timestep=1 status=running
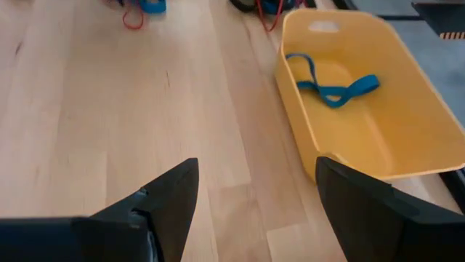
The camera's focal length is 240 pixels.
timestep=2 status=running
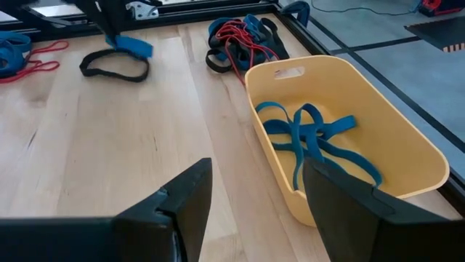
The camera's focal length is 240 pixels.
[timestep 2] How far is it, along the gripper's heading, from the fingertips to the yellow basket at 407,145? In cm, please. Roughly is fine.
Around 13 cm.
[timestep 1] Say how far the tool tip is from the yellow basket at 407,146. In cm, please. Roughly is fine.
Around 25 cm.
